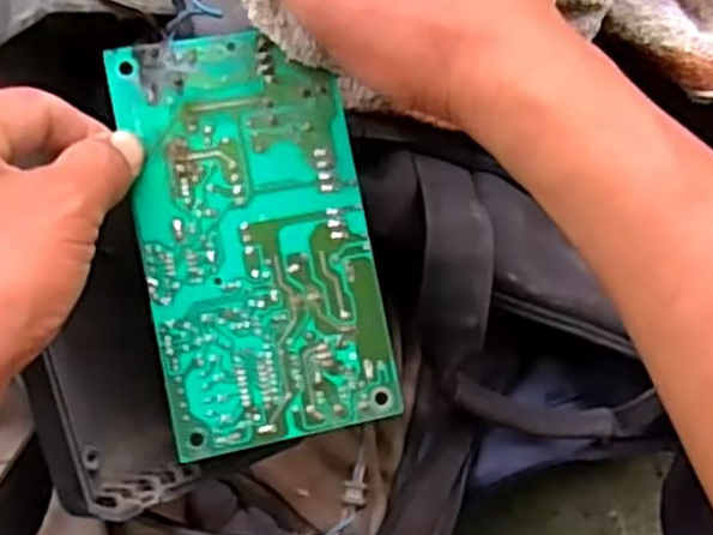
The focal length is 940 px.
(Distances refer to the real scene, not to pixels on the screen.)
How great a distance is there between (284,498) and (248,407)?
0.12 meters

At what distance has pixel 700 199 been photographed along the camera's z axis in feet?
0.89

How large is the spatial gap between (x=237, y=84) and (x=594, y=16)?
0.17 m

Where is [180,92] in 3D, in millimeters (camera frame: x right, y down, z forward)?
(-70, -70, 379)

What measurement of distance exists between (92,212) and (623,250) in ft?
0.56

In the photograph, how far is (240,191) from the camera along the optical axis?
380 mm

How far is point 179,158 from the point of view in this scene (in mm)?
375

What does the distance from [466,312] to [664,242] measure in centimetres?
17.2

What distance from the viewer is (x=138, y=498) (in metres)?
0.37

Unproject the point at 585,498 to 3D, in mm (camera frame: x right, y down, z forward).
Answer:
(147, 148, 601)

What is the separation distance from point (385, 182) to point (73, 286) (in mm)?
174

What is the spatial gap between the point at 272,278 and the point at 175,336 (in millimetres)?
44

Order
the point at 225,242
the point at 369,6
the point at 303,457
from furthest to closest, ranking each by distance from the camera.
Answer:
the point at 303,457 > the point at 225,242 > the point at 369,6

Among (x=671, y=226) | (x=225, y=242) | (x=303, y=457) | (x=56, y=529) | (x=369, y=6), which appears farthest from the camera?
(x=303, y=457)

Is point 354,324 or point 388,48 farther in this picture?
point 354,324

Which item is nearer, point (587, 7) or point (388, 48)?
point (388, 48)

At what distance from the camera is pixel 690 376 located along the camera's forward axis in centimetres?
27.6

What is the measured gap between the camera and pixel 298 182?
1.263ft

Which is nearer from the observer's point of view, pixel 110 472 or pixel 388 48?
pixel 388 48

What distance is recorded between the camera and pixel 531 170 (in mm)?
296

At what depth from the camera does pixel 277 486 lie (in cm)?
48.3

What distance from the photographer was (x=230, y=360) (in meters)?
0.37

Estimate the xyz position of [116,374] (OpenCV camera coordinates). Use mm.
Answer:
(-105, 47, 417)
